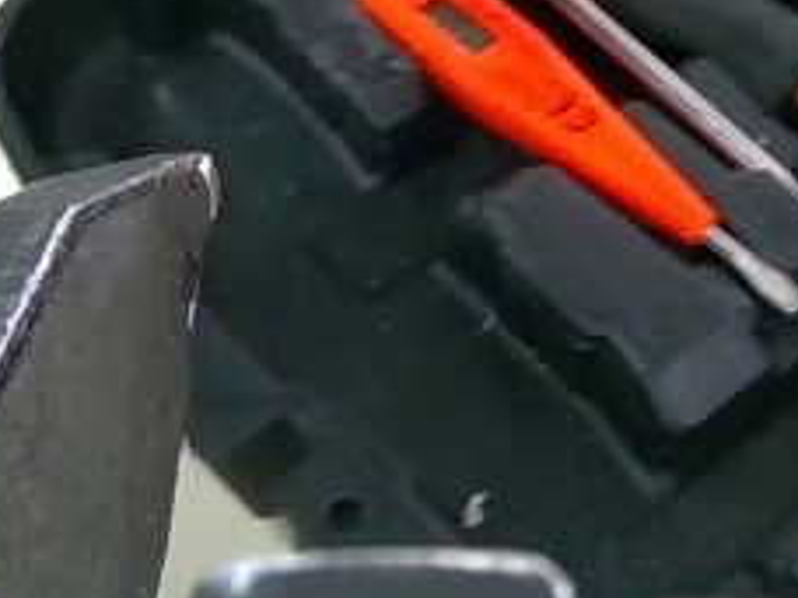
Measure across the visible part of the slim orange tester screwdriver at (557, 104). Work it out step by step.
Real span ≈ 1.5 cm
Edge pixels: (522, 141), (583, 79)
Apparent span = √((583 - 522)² + (141 - 79)²) = 87 px
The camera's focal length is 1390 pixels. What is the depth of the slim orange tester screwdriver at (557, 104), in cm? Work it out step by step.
Distance from the camera = focal length · real span / apparent span = 1390 · 1.5 / 87 = 24.0 cm
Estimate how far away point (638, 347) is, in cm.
20.3
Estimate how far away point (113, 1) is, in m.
0.25
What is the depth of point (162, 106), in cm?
25.3
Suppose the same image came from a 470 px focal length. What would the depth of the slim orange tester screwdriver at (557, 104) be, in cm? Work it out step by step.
Distance from the camera = focal length · real span / apparent span = 470 · 1.5 / 87 = 8.1 cm
